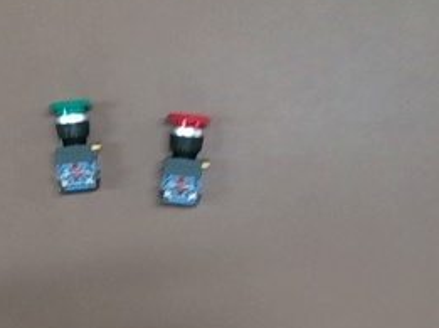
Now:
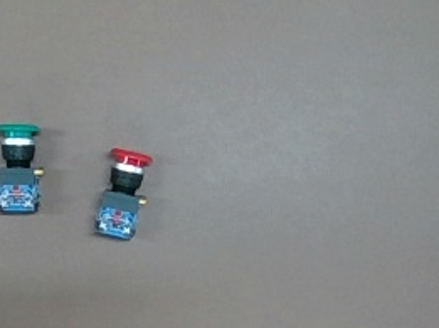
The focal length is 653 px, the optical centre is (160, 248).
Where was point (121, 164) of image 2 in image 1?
[180, 128]
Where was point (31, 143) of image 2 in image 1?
[85, 119]
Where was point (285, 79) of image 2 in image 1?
[341, 18]
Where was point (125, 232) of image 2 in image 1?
[191, 199]
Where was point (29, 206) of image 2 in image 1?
[90, 183]
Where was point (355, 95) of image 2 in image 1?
[419, 24]
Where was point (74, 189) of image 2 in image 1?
[134, 160]
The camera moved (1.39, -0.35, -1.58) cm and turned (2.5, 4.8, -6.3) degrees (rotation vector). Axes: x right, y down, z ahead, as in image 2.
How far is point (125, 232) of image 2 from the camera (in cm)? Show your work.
Match in image 1: (191, 199)
Lens distortion: small
Corrected for the turn = (191, 199) rotated by (-2.5, -4.8, 6.3) degrees = (140, 228)
Disparity in x = 140 - 125 = 15 px
Pixels from centre = 140 - 160 = -20 px
Depth = (focal length * move right - pixels from centre * move ahead) / disparity = (653 * 1.39 - (-20) * (-1.58)) / 15 = (907.67 - 31.6) / 15 = 876.07 / 15 = 58.4 cm
